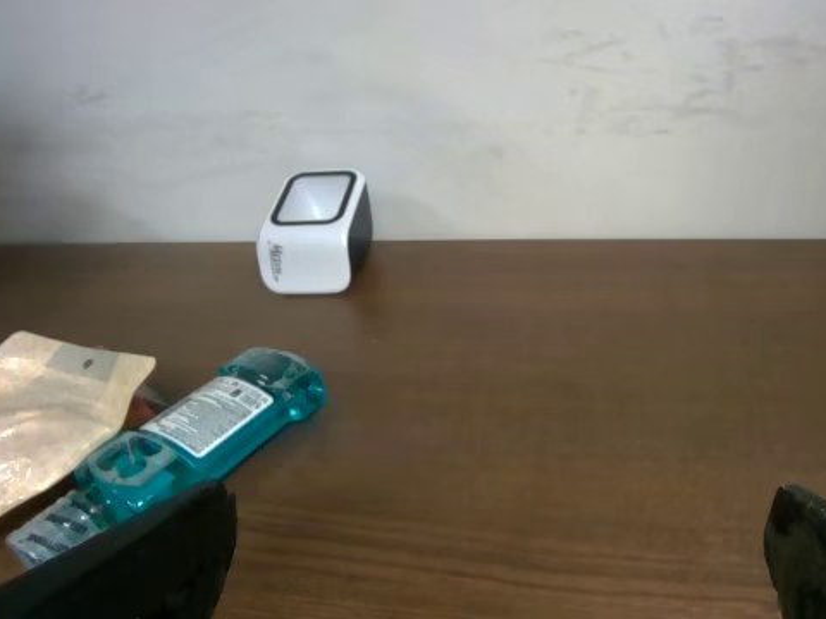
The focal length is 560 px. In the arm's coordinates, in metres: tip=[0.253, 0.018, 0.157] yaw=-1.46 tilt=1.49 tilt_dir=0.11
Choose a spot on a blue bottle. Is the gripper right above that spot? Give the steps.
Blue bottle: at (186, 447)
Where the gripper would land: below the image
Offset right in the image ≈ -0.185 m
Offset up in the image ≈ 0.167 m
Image right, in the arm's axes = (cos(yaw), sin(yaw)) = (cos(-1.46), sin(-1.46)) = (0.111, -0.994)
Image up, in the arm's axes = (-sin(yaw), cos(yaw)) = (0.994, 0.111)
Move = offset right × image right + offset up × image up = -0.185 × (0.111, -0.994) + 0.167 × (0.994, 0.111) = (0.145, 0.202) m
Goal = tip + move = (0.253, 0.018) + (0.145, 0.202) = (0.398, 0.220) m
Length of the move = √(0.145² + 0.202²) = 0.249 m
Lined up (within 0.02 m)? 0.249 ≥ 0.02, so no
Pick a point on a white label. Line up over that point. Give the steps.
White label: at (210, 415)
Where the gripper would land: below the image
Offset right in the image ≈ -0.182 m
Offset up in the image ≈ 0.193 m
Image right, in the arm's axes = (cos(yaw), sin(yaw)) = (cos(-1.46), sin(-1.46)) = (0.111, -0.994)
Image up, in the arm's axes = (-sin(yaw), cos(yaw)) = (0.994, 0.111)
Move = offset right × image right + offset up × image up = -0.182 × (0.111, -0.994) + 0.193 × (0.994, 0.111) = (0.172, 0.202) m
Goal = tip + move = (0.253, 0.018) + (0.172, 0.202) = (0.425, 0.220) m
Length of the move = √(0.172² + 0.202²) = 0.265 m
Already lined up (within 0.02 m)? 0.265 ≥ 0.02, so no
